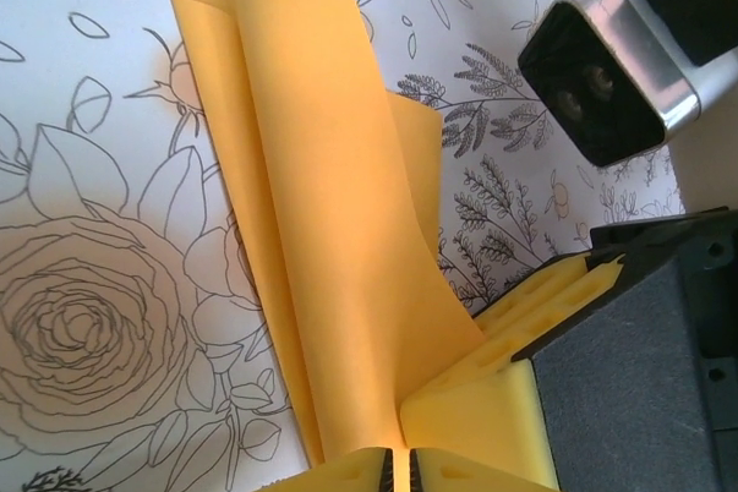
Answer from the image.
<question>gripper to the creased orange paper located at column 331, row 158 move?? left right up down fwd back
Roughly is fine.</question>
<answer>2 cm to the left, 5 cm up and 4 cm forward in the hand's frame.</answer>
